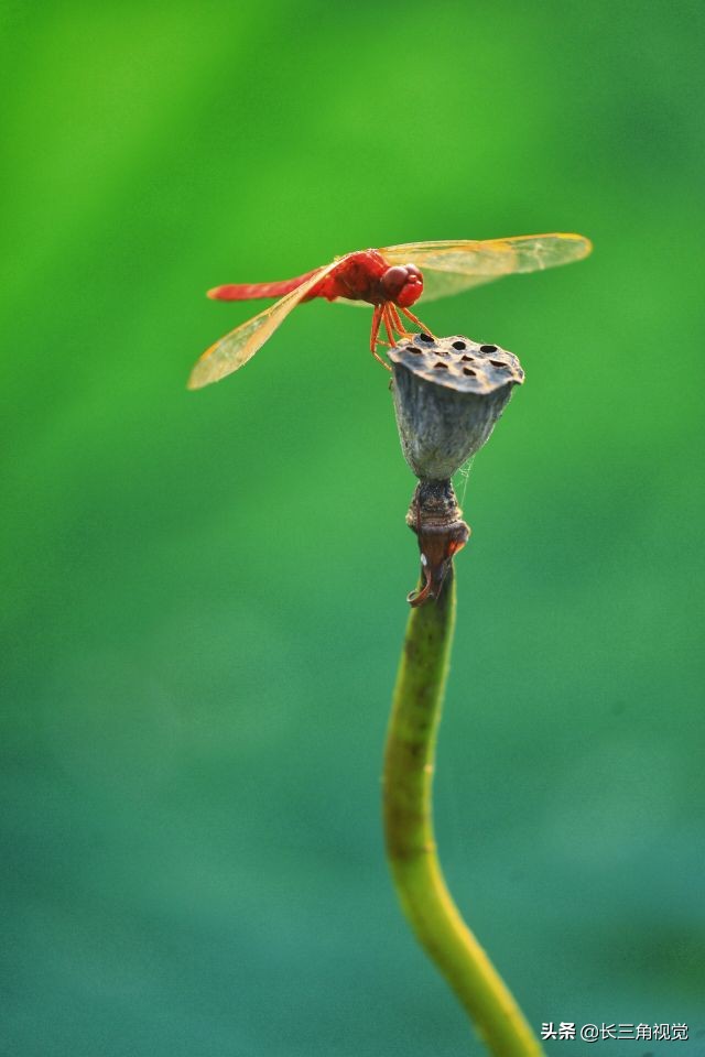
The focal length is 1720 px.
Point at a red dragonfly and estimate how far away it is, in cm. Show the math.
Pixel: (380, 290)
Opposite edges: (195, 366), (588, 240)
Apparent size = √((588 − 195)² + (366 − 240)²) = 413 px
True size ≈ 6.3 cm
Distance from the camera = focal length × true size ÷ apparent size = 1720 × 6.3 ÷ 413 = 26.2 cm
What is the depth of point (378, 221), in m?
0.302
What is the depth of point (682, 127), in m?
0.294
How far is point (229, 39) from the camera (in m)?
0.285
